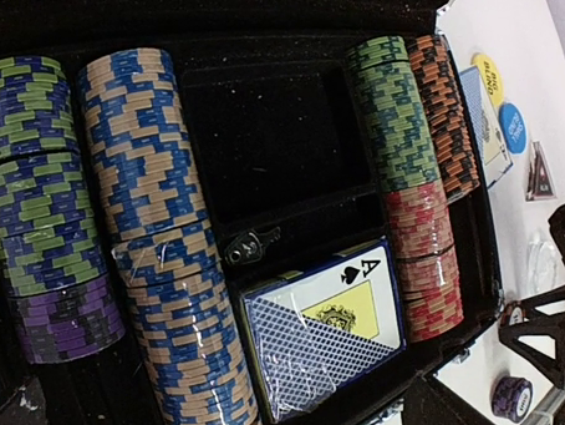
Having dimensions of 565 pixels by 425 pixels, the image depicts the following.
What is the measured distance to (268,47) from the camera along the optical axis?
0.19m

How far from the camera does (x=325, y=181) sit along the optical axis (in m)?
0.23

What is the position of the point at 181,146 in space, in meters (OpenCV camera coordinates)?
(-0.037, -0.024, 0.149)

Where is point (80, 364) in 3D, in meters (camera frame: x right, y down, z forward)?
(-0.083, 0.065, 0.155)

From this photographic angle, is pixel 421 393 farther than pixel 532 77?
No

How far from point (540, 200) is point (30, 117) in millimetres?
459

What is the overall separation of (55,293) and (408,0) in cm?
24.9

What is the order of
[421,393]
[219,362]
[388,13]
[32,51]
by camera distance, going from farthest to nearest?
[388,13] → [219,362] → [32,51] → [421,393]

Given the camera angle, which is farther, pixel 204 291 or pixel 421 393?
pixel 204 291

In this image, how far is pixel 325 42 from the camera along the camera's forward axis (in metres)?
0.20

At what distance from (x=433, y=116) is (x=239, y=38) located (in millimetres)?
132

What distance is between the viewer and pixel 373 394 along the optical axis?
20.3 cm

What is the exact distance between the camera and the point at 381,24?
0.22 meters

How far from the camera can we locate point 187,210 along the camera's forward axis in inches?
5.77

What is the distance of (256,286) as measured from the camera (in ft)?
0.61

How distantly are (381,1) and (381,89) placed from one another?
57 millimetres

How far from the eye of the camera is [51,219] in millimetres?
120
